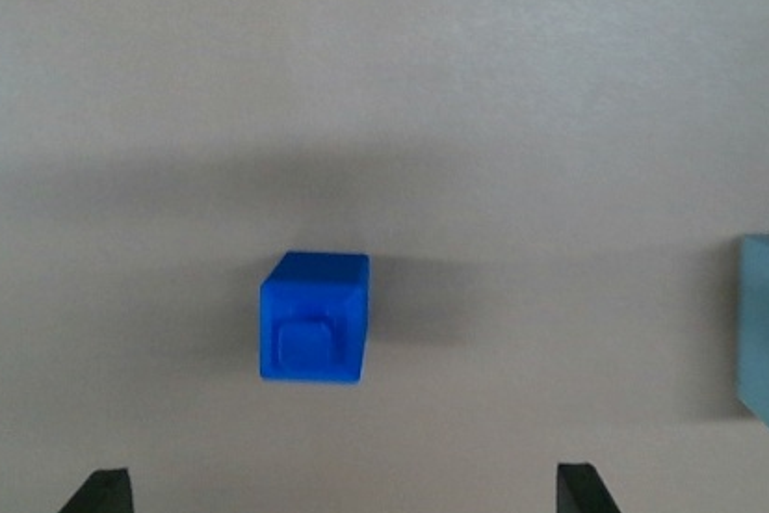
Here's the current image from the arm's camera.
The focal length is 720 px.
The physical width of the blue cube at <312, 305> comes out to 4.7 centimetres.
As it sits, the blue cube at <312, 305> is 7.6 centimetres tall.
